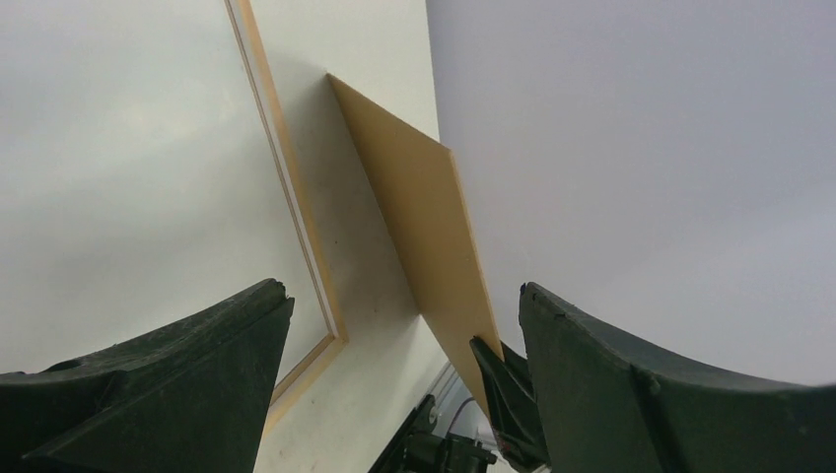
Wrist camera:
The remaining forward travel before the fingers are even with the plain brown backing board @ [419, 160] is 16.5cm.
